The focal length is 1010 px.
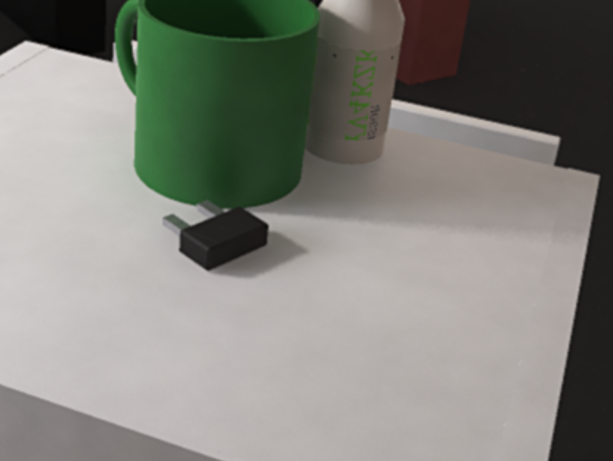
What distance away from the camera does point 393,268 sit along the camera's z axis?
483 millimetres

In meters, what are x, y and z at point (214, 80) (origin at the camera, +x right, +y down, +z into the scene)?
(-0.043, -0.071, 0.475)

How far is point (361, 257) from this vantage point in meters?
0.487

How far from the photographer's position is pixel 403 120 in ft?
2.272

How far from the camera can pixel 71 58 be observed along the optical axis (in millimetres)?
655

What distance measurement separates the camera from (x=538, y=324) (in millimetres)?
456

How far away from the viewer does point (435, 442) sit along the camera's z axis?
385 mm

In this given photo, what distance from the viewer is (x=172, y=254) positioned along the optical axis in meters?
0.472

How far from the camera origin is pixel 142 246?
0.475 meters

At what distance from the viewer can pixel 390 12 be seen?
0.531 m
